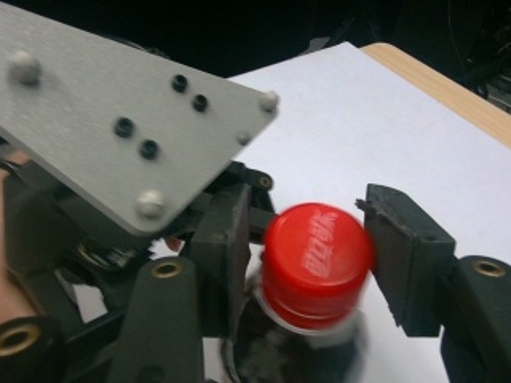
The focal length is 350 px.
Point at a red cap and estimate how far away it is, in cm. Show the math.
Location: (318, 252)
Edges: (312, 327), (323, 204)
Size in pixels = √((323 - 312)² + (327 - 204)²) = 123 px
Actual size ≈ 3.9 cm
Distance = focal length · actual size / size in pixels = 350 · 3.9 / 123 = 11.1 cm
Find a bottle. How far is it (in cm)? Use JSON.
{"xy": [304, 307], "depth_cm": 9.9}
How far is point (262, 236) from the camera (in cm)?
15.0
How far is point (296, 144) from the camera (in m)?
0.416
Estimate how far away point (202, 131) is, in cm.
7.6
